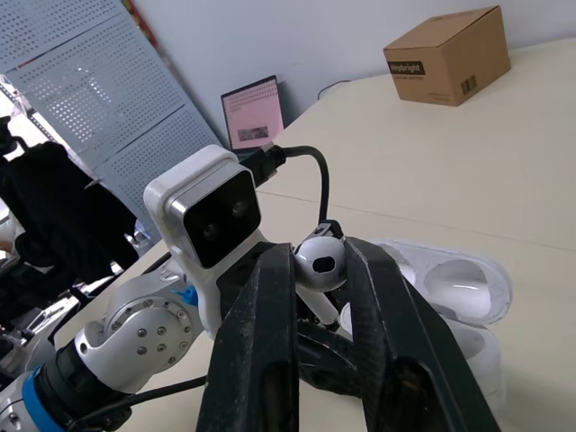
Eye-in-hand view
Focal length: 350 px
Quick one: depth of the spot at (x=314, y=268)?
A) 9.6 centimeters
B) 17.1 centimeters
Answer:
A) 9.6 centimeters
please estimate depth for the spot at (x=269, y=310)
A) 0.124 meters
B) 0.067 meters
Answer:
B) 0.067 meters
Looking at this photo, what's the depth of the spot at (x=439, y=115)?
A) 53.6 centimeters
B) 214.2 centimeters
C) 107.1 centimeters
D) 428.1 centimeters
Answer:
A) 53.6 centimeters
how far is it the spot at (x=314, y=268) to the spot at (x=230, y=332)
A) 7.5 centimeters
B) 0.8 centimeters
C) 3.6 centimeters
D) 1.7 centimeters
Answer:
C) 3.6 centimeters
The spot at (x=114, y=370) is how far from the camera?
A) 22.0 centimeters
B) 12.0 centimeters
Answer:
A) 22.0 centimeters
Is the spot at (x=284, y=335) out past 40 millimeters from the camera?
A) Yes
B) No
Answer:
A) Yes
